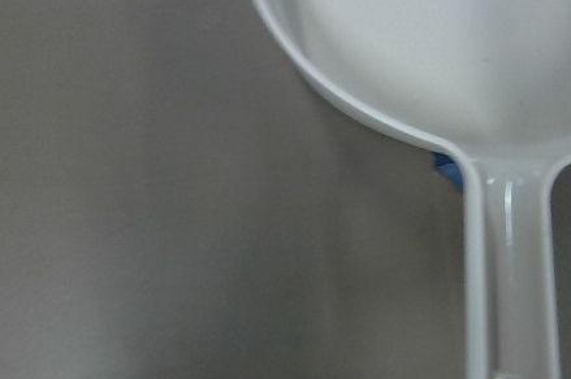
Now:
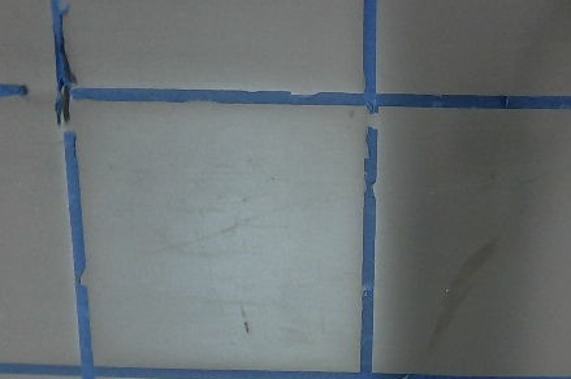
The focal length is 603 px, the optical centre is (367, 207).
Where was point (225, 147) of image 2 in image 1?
out of view
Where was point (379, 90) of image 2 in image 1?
out of view
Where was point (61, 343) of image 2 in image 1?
out of view
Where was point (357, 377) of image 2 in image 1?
out of view
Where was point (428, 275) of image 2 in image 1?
out of view
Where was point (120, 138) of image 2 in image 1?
out of view
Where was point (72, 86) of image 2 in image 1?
out of view
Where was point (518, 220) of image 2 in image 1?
out of view
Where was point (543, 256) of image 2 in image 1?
out of view
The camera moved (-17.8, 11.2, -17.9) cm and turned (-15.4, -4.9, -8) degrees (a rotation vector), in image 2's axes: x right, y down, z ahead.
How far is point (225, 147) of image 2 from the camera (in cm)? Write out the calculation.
Same point in image 1: out of view, so can't triangulate
Depth by eye ≈ 48.1 cm
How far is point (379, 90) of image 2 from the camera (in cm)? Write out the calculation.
Same point in image 1: out of view, so can't triangulate
Depth by eye ≈ 47.1 cm
